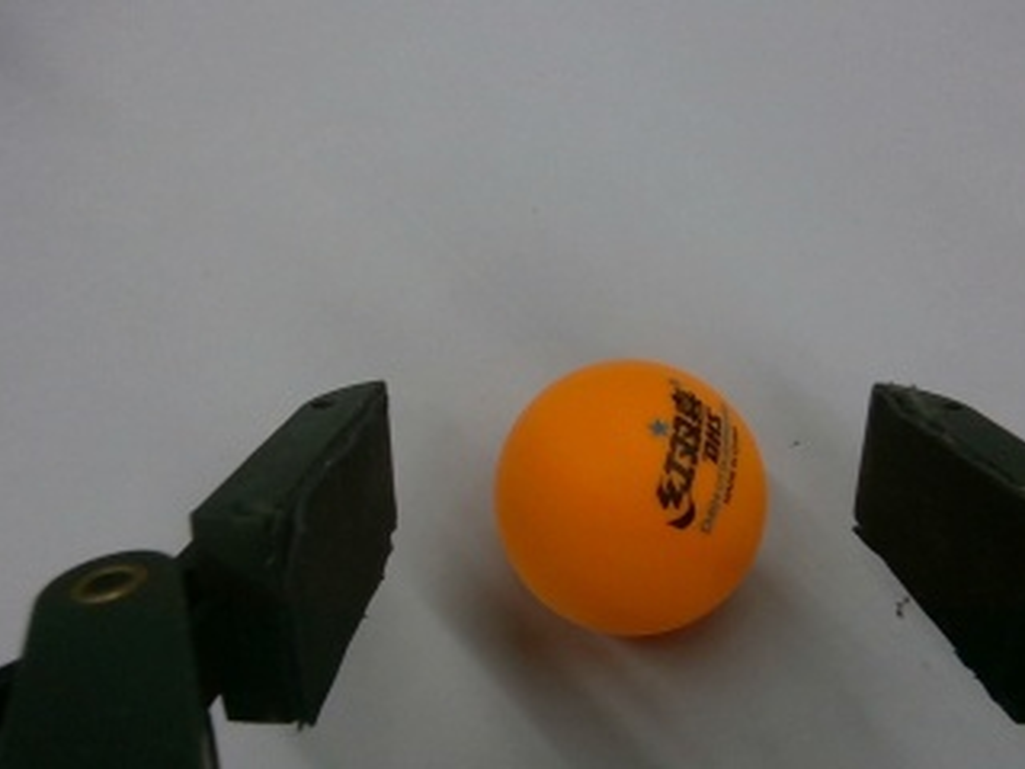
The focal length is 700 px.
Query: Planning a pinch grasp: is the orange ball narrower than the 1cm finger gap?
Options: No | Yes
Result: No
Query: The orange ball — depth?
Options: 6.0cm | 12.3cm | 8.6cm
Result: 8.6cm
